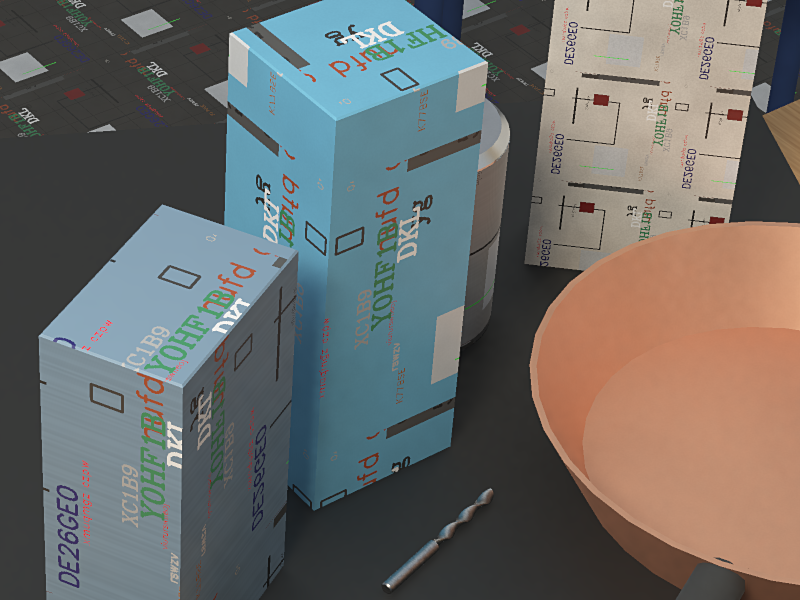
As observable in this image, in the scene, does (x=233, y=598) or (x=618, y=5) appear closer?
(x=233, y=598)

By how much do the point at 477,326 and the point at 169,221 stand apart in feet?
0.79

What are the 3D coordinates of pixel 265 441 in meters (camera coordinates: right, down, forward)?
(-0.052, 0.055, 1.027)

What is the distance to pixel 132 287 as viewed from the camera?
970 mm

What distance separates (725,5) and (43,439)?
0.38 meters

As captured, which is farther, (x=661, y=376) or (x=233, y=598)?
(x=661, y=376)

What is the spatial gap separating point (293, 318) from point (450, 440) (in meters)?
0.17

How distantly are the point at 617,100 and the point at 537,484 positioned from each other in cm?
18.3

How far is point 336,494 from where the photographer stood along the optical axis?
112.7 centimetres

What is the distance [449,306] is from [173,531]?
18.6cm

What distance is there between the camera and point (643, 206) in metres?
1.24

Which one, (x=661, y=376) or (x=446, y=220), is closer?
(x=446, y=220)

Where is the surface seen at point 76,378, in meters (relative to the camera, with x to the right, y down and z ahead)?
(-0.116, 0.028, 0.950)

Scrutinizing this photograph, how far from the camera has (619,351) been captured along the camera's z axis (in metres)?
1.20

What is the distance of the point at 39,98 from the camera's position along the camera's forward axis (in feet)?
9.74

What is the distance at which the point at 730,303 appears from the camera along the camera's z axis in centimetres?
123.0

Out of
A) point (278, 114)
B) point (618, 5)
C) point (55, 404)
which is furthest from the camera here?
point (618, 5)

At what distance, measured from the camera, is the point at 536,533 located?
1.12m

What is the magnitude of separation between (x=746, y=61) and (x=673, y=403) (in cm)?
15.6

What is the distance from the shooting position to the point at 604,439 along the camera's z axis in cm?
116.5

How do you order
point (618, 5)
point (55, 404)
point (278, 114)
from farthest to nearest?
1. point (618, 5)
2. point (278, 114)
3. point (55, 404)

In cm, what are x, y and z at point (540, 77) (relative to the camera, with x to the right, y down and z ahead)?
(16.2, -25.6, 306.5)

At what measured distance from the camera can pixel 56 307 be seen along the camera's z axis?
1219mm
